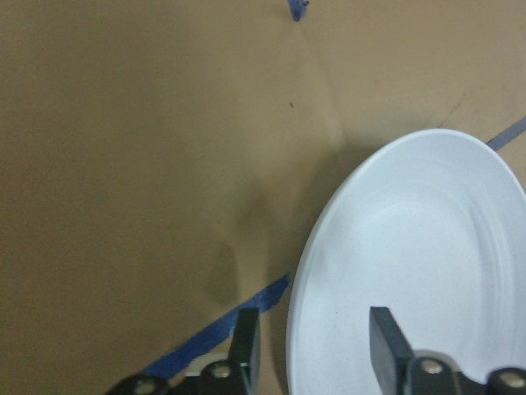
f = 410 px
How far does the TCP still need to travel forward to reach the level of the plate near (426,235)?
0.086 m
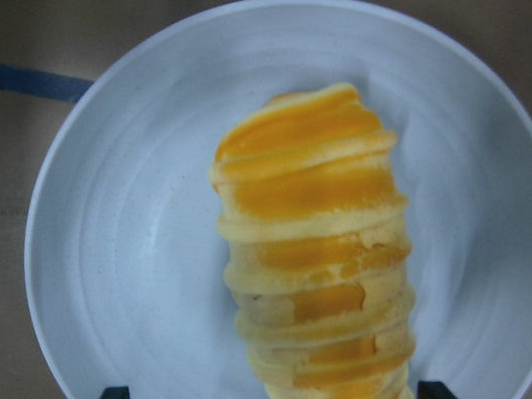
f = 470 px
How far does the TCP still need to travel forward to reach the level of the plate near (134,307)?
0.044 m
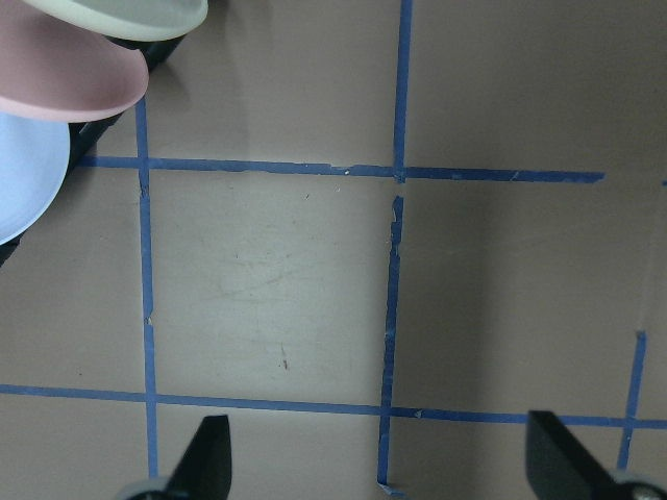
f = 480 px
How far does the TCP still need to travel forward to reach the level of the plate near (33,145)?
0.283 m
